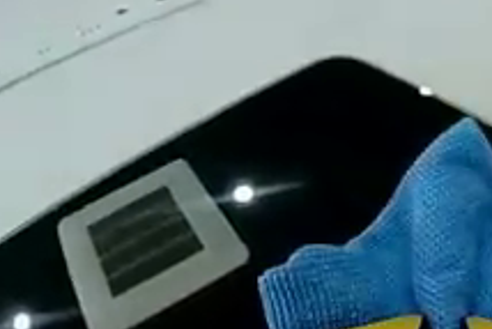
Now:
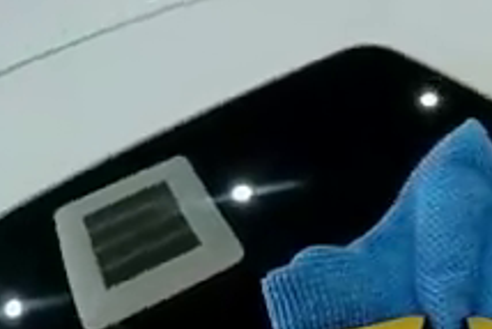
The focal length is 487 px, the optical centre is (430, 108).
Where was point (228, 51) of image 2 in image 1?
[203, 65]
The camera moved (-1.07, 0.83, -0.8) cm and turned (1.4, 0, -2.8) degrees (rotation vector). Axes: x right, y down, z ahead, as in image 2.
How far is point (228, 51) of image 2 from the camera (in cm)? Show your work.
Match in image 1: (203, 65)
Lens distortion: too large to triangulate
Estimated depth ≈ 25.9 cm
